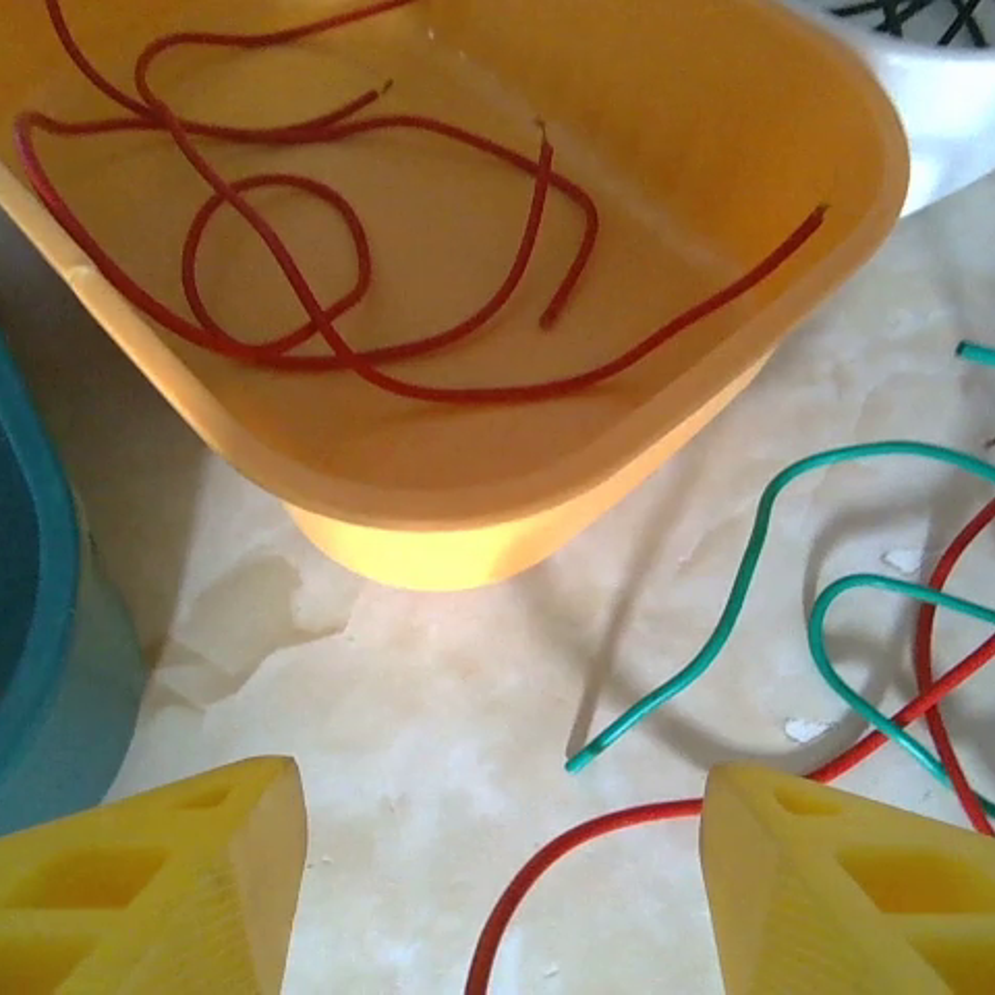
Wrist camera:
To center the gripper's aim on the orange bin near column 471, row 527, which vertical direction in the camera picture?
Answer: up
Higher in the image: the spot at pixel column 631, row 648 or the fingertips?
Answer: the spot at pixel column 631, row 648
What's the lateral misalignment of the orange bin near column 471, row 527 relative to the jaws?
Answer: left 0.005 m
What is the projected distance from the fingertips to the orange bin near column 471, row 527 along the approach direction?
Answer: 0.043 m
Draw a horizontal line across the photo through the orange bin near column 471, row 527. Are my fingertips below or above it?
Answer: below
